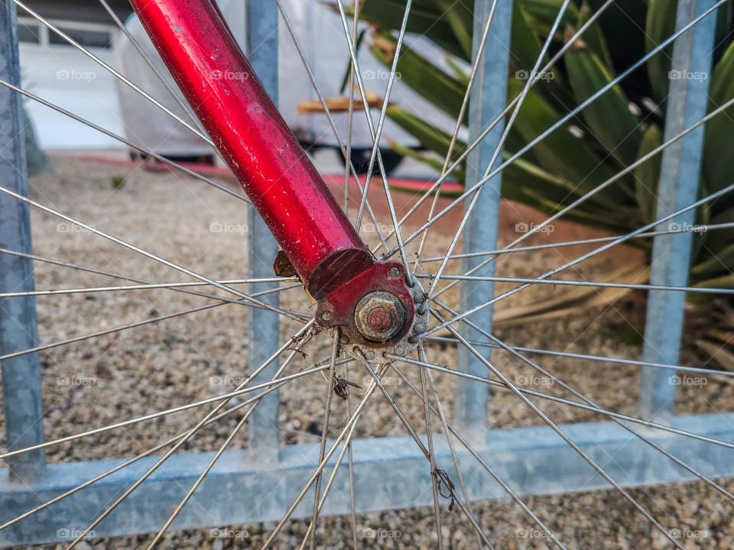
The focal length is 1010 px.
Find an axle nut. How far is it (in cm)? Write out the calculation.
Location: (379, 315)
Edges: (362, 334), (397, 296)
Size in the image = sqrt((397 - 362)^2 + (334 - 296)^2) = 52 px
Real size ≈ 1.8 cm
Distance = focal length * real size / size in the image = 1010 * 1.8 / 52 = 35.0 cm
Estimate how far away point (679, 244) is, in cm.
48.6
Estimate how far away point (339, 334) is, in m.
0.36
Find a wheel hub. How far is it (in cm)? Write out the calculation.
Location: (375, 312)
Edges: (319, 325), (423, 299)
Size in the image = sqrt((423 - 319)^2 + (325 - 299)^2) = 107 px
Real size ≈ 3.8 cm
Distance = focal length * real size / size in the image = 1010 * 3.8 / 107 = 35.9 cm
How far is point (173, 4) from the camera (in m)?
0.36
